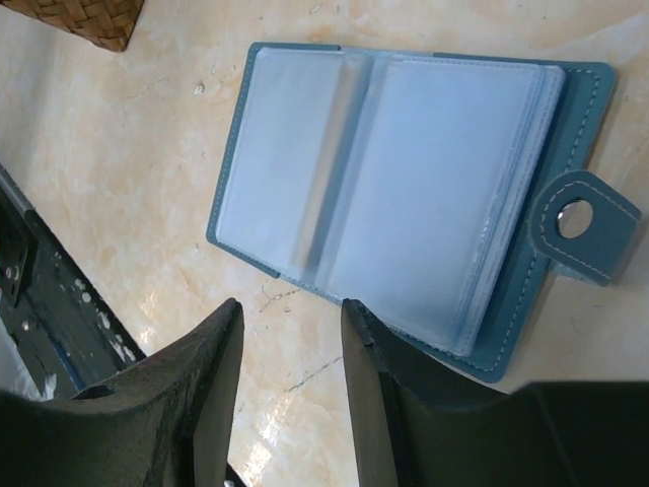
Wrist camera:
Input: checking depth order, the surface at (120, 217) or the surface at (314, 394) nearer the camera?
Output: The surface at (314, 394).
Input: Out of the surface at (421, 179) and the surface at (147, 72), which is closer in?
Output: The surface at (421, 179).
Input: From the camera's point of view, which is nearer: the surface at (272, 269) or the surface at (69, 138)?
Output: The surface at (272, 269).
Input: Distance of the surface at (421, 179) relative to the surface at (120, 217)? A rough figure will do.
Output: About 223 mm.
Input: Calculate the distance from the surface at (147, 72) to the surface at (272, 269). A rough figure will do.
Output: About 171 mm.
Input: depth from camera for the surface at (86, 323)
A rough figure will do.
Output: About 320 mm.
